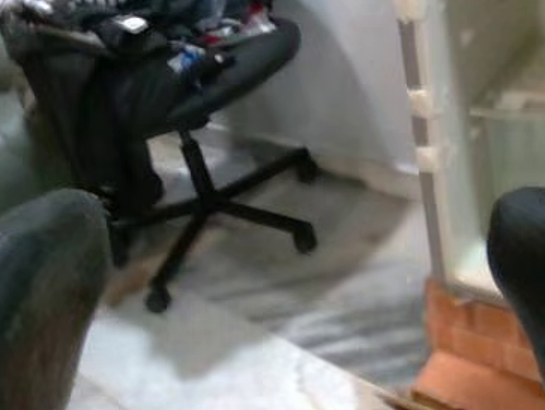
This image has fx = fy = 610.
distance from the red bricks located at [479, 368] to the spot at pixel [161, 347]	63.3 cm
the spot at pixel [213, 359] depth value	120.0 cm
range to the red bricks located at [479, 368]	94.8 cm
the spot at pixel [161, 347] distance to camera	126.6 cm
